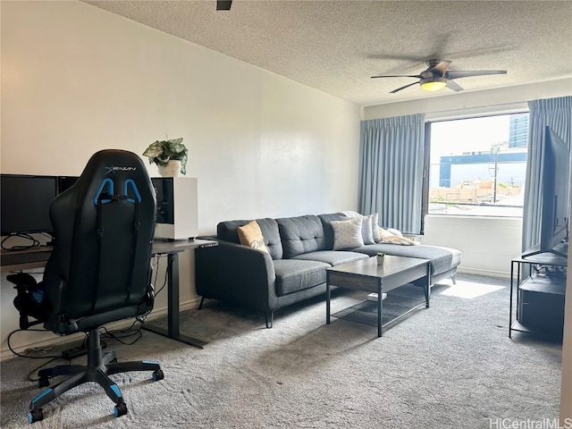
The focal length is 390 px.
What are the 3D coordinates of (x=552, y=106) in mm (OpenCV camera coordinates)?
(3209, -1296, 4742)

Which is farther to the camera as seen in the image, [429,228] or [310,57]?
[429,228]

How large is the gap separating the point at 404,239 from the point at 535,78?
247 cm

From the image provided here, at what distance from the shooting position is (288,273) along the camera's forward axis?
336 centimetres

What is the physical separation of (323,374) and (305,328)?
0.80 metres

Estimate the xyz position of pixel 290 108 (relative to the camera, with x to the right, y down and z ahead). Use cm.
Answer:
(6, -132, 491)

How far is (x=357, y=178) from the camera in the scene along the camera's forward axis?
6.39 m

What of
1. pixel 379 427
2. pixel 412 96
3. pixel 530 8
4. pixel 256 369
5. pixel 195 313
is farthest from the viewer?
pixel 412 96

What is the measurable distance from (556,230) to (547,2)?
1681 millimetres

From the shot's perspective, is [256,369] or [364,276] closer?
[256,369]

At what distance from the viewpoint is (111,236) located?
1927mm

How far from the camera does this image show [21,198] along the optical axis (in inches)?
93.0

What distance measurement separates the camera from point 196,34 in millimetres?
3502

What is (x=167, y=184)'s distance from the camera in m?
2.96

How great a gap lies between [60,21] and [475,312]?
4.13 meters

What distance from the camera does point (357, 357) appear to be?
2637 mm

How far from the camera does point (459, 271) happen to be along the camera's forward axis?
5.50 m

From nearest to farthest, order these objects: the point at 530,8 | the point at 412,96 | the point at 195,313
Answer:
the point at 530,8, the point at 195,313, the point at 412,96

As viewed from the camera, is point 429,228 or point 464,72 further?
point 429,228

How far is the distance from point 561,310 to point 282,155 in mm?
3183

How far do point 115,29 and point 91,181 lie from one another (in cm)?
191

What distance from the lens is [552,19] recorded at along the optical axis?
10.2ft

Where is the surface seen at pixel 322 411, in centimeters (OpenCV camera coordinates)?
(18, 99, 197)
